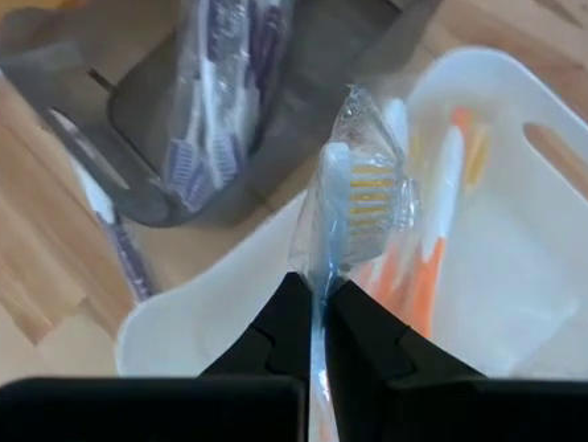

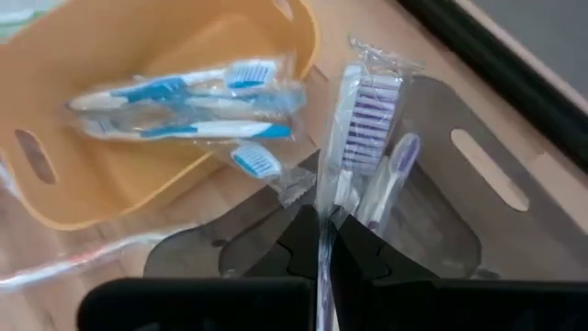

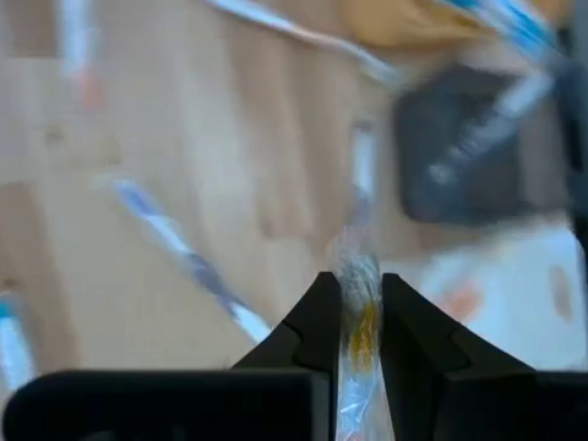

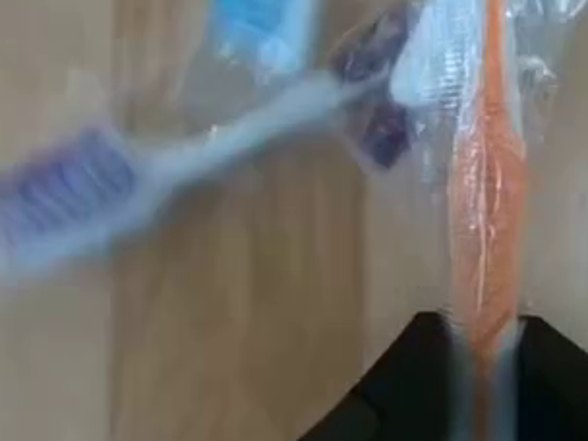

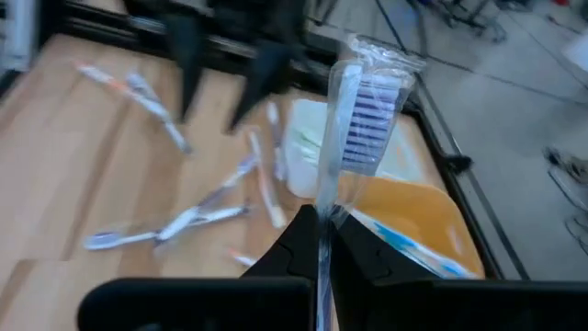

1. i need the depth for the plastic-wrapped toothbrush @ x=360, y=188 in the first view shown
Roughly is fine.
The camera is 0.09 m from the plastic-wrapped toothbrush @ x=360, y=188 in the first view shown.
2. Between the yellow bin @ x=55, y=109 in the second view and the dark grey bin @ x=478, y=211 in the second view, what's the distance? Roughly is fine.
Close to 0.33 m.
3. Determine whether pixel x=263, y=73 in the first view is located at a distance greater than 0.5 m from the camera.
no
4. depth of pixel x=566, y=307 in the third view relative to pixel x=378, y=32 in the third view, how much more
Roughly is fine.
It's 0.14 m farther away.
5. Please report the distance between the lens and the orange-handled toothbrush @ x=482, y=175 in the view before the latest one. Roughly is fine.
It's 0.10 m away.
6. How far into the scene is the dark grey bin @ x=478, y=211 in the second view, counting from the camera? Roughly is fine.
Approximately 0.22 m.
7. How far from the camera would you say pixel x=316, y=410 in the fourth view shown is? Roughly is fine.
0.11 m, roughly.
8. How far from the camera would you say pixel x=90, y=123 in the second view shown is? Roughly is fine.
Estimated at 0.23 m.
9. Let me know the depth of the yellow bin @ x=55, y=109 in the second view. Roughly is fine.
Around 0.23 m.
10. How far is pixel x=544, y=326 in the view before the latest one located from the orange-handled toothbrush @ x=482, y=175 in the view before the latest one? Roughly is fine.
My estimate is 0.03 m.
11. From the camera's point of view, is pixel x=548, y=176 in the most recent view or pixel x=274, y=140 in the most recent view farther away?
Pixel x=548, y=176 in the most recent view is farther.
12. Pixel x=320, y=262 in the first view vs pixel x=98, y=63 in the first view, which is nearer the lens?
Pixel x=320, y=262 in the first view is nearer.
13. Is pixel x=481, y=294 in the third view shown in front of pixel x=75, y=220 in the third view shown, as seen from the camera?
no
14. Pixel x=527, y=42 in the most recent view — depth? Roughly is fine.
That's 4.62 m.
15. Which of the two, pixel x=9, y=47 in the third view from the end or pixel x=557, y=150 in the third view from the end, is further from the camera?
Pixel x=557, y=150 in the third view from the end lies farther out.
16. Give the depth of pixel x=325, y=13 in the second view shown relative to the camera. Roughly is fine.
It's roughly 0.27 m from the lens.
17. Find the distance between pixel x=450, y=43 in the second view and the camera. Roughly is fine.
Depth: 0.25 m.
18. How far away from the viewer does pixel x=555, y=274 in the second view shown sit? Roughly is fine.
Looks like 0.21 m.
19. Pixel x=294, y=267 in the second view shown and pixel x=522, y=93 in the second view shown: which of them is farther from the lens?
My answer is pixel x=522, y=93 in the second view shown.
